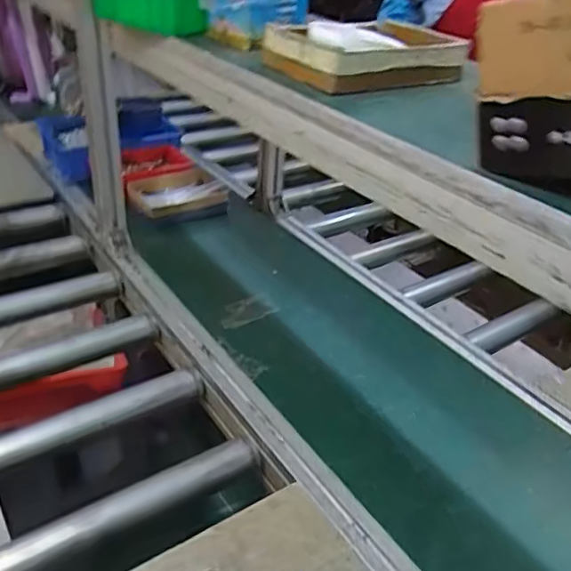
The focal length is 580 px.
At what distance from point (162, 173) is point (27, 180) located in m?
0.330

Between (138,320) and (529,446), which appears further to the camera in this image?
(138,320)

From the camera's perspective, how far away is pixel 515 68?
36.2cm

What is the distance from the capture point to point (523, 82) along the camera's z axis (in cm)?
36.1

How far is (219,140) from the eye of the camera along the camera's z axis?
1.783 meters

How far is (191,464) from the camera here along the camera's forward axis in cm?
69.0

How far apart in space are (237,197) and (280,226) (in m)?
0.117

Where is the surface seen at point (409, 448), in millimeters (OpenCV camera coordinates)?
(155, 204, 726)

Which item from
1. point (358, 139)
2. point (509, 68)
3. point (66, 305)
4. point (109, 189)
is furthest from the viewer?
point (109, 189)

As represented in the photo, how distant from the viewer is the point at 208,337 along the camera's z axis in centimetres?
87.5

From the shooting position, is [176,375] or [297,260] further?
[297,260]

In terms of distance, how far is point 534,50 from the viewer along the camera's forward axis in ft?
1.148

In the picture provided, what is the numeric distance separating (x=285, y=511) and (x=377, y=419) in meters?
0.192

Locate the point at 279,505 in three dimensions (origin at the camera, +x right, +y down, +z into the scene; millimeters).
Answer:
(-6, 237, 627)

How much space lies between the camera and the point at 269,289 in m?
1.003

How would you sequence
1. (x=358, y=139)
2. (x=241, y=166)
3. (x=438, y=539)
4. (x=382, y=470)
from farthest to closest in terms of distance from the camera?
(x=241, y=166), (x=382, y=470), (x=438, y=539), (x=358, y=139)

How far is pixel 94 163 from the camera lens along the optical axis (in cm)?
125.1

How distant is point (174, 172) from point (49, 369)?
24.45 inches

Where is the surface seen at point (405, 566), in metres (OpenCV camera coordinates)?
(0.121, 0.284, 0.588)

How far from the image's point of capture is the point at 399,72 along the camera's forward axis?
578 mm

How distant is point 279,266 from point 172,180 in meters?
0.399

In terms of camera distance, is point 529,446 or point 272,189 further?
point 272,189

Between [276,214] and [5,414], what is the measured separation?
0.666 meters
